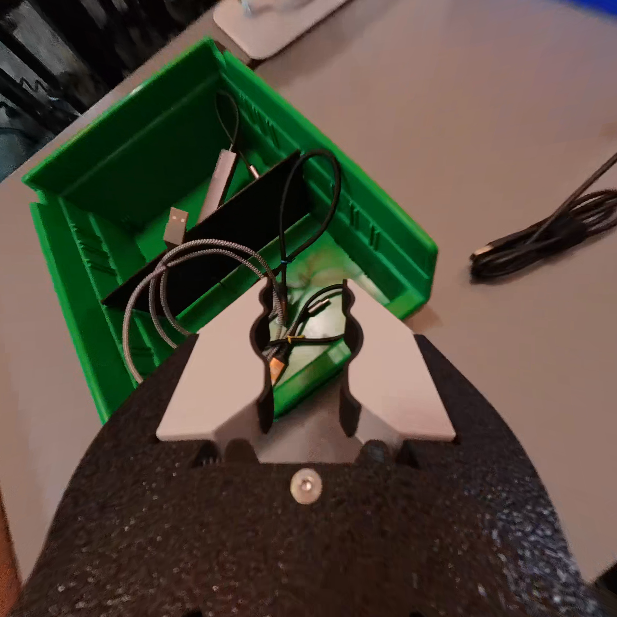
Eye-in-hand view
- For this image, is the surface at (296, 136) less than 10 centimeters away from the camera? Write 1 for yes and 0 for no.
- 0
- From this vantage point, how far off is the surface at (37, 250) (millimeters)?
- The surface at (37, 250) sits about 355 millimeters away.
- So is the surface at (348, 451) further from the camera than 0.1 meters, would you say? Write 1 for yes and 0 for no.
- 1
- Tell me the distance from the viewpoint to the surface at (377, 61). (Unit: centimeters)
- Its depth is about 31.3 centimeters.
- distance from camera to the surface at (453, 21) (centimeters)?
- Roughly 30.4 centimeters from the viewpoint.
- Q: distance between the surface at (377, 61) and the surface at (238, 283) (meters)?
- I'd say 0.318 meters.
